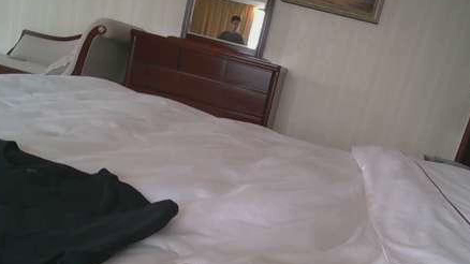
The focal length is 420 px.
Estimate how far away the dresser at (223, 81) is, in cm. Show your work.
Actual size ≈ 117.1 cm
Edge pixels: (129, 56), (278, 96)
Apparent size = √((278 − 129)² + (96 − 56)²) = 154 px
Distance from the camera = focal length × actual size / apparent size = 420 × 117.1 / 154 = 319.4 cm
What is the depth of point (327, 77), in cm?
351.9
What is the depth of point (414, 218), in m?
0.771
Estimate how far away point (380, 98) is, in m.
3.506
